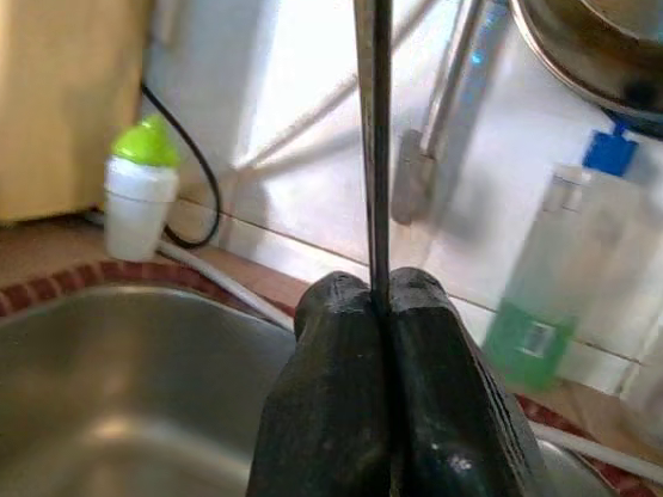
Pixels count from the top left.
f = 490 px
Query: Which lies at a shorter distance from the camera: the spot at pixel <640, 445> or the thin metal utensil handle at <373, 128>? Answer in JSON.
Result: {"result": "thin metal utensil handle at <373, 128>"}
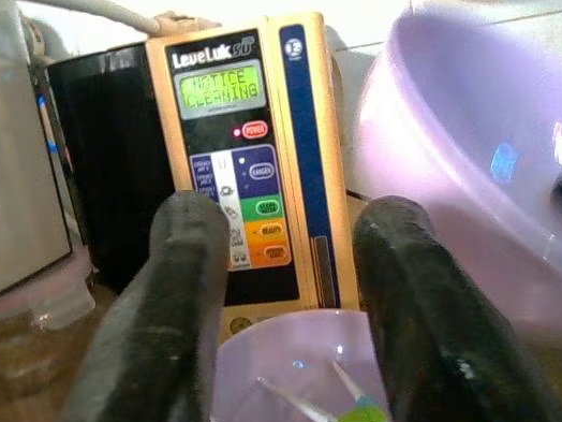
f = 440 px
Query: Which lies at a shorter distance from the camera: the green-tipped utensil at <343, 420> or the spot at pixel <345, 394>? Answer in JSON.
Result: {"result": "green-tipped utensil at <343, 420>"}
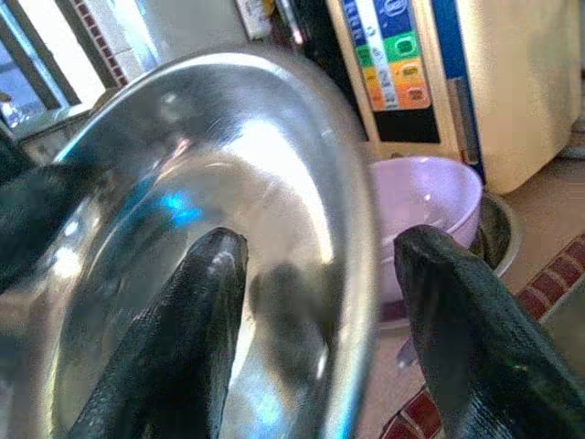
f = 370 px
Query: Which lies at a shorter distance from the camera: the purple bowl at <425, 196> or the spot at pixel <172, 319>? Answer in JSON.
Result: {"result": "spot at pixel <172, 319>"}
